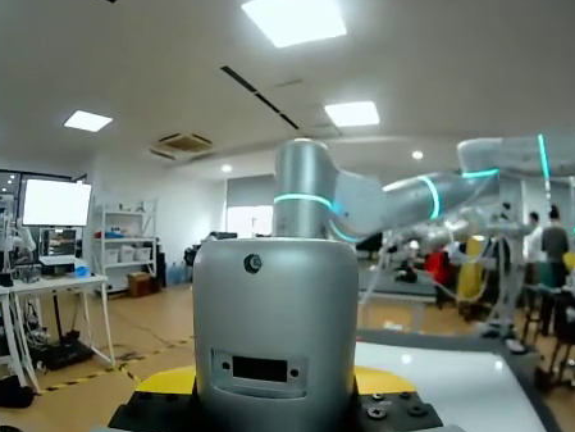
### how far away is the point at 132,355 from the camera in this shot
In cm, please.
about 184.8cm

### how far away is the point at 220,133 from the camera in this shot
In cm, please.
about 394.6cm

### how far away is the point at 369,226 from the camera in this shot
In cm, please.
about 48.5cm

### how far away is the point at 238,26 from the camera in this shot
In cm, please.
about 173.4cm

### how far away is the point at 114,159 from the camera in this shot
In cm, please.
about 423.8cm

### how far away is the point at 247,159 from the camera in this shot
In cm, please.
about 496.6cm

